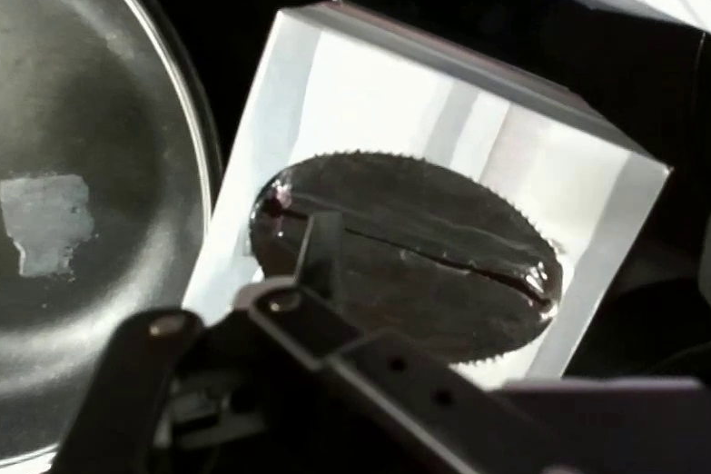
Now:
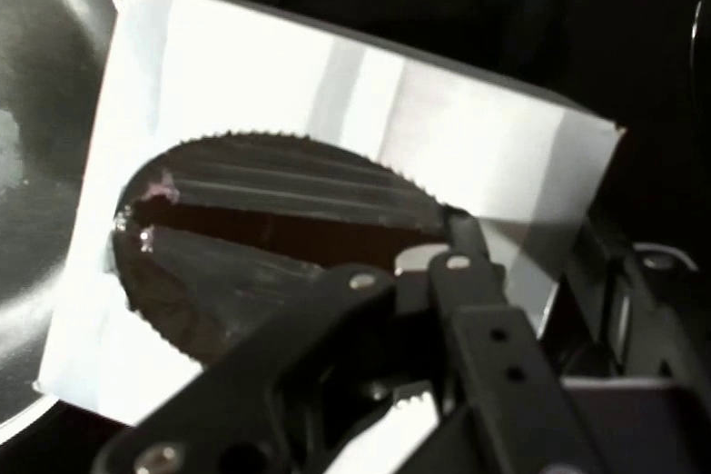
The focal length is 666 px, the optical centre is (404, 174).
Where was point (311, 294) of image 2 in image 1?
on the gripper
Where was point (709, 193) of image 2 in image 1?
[705, 213]
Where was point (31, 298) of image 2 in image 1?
[91, 312]
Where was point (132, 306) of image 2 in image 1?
hidden
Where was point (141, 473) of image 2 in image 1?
on the gripper
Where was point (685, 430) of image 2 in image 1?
on the gripper
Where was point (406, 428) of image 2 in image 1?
hidden
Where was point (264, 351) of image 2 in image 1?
on the gripper
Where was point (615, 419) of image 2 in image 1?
on the gripper
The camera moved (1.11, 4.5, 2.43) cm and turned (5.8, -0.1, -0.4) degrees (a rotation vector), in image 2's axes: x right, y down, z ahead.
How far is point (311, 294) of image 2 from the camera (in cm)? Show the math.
In image 1: it moves with the camera, so can't triangulate
Estimated depth ≈ 11.8 cm
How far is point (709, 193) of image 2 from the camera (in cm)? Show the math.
In image 1: (705, 213)
Lens distortion: small
Corrected for the turn = (705, 213) rotated by (-5.8, 0.1, 0.4) degrees = (709, 283)
Disparity in y = 283 - 193 = 90 px
Pixels from centre = 283 - 174 = 109 px
Depth = (focal length * move down - pixels from centre * move ahead) / disparity = (666 * 4.5 - 109 * 2.43) / 90 = (2997 - 264.87) / 90 = 2732.13 / 90 = 30.4 cm
